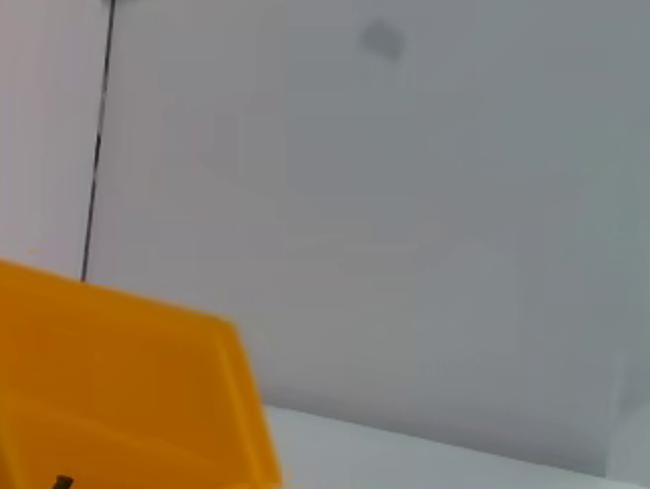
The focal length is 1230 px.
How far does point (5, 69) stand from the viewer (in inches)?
30.73

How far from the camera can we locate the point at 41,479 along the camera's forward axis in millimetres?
565

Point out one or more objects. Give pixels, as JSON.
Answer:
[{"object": "yellow bin", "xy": [35, 461]}]

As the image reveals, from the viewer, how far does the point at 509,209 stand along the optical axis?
829mm

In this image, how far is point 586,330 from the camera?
81.8 centimetres

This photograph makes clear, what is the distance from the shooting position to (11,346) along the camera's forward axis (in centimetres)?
57.5

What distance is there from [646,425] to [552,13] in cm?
158.3

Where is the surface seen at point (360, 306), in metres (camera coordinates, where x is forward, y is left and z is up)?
(0.863, -0.025, -0.043)

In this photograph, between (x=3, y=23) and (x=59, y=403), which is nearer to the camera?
(x=59, y=403)

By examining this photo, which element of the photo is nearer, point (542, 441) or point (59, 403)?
point (59, 403)

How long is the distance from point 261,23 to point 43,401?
0.385 meters

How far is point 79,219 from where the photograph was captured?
895mm

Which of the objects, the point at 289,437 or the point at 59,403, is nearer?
the point at 59,403

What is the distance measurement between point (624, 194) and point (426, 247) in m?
0.138

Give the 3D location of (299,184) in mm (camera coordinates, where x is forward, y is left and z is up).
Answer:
(870, 18, 42)

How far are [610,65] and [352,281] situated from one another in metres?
0.228

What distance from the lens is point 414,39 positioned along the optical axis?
0.841 meters

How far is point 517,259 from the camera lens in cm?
82.9
